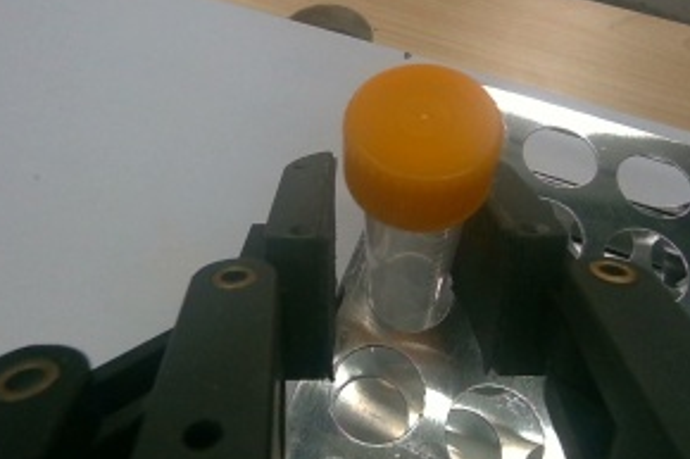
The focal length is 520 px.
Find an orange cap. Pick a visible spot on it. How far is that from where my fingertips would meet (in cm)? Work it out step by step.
Where the fingertips would meet: at (397, 232), depth ≈ 11.2 cm
Orange cap: at (422, 124), depth ≈ 6.1 cm
Ahead = object depth - fingertip depth = 6.1 - 11.2 = -5.1 cm
Right of the fingertips ≈ -0.1 cm
Down from the fingertips ≈ -1.6 cm
Straight-line distance = sqrt(ahead^2 + right^2 + down^2) = sqrt((-5.1)^2 + (-0.1)^2 + (-1.6)^2) = 5.3 cm
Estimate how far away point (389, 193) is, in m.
0.061
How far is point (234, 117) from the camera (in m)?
0.226
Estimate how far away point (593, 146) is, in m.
0.186
